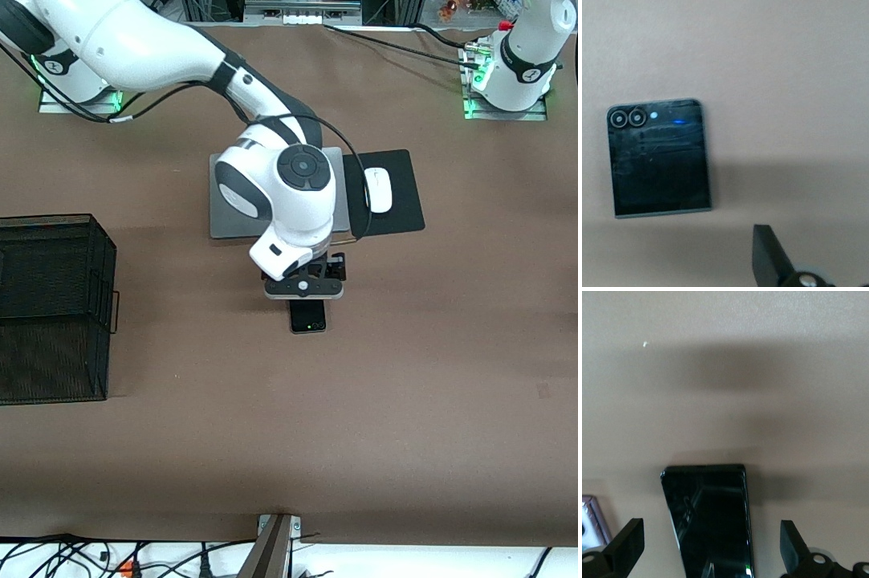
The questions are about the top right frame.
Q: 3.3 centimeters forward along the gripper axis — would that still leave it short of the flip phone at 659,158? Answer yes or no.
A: yes
